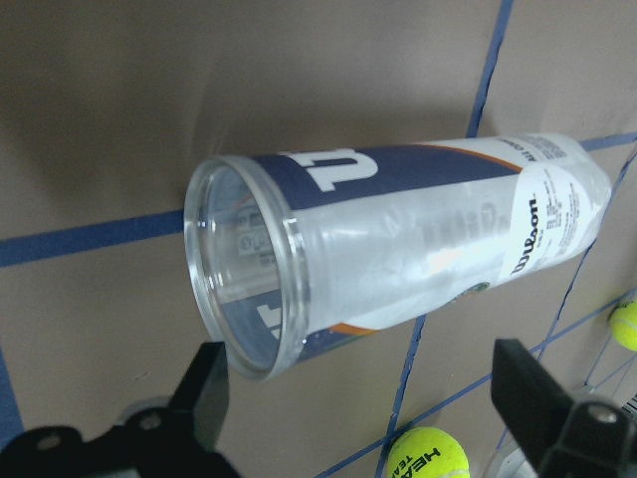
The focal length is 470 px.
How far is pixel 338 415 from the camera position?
0.32 meters

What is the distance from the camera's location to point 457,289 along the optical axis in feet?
0.60

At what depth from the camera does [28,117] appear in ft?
0.45

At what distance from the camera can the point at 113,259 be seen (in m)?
0.17

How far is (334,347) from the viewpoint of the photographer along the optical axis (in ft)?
0.51

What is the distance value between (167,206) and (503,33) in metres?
0.19

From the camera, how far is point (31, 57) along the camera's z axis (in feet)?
0.43

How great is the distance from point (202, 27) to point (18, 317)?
0.12 metres

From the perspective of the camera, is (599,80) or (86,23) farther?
(599,80)

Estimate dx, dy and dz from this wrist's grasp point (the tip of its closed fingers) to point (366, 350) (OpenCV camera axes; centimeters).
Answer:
(1.5, 3.6, 14.7)

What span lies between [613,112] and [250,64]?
1.033 feet

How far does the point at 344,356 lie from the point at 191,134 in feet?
0.59

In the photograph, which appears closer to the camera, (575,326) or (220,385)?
(220,385)

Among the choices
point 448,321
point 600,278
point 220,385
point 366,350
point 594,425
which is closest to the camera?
point 594,425

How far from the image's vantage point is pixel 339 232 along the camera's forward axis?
0.460ft

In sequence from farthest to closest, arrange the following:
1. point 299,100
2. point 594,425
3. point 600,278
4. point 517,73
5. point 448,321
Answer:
point 600,278 → point 448,321 → point 517,73 → point 299,100 → point 594,425

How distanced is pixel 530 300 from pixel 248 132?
1.158ft

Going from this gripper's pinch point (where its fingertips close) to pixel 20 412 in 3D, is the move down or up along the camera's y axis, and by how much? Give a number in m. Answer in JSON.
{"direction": "down", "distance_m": 0.029}

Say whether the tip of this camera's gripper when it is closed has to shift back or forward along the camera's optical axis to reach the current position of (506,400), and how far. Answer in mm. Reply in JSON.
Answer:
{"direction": "back", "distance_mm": 28}

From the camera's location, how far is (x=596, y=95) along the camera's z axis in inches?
13.03

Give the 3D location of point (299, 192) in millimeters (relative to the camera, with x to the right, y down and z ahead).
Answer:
(-8, -13, 140)

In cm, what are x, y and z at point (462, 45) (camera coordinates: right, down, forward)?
(6.7, -9.4, 22.9)

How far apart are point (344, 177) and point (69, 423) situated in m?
0.16

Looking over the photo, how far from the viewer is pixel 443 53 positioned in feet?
0.73

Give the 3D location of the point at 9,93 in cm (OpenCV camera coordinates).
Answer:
(-9.0, -4.1, 13.2)

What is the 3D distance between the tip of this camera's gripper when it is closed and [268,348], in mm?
31
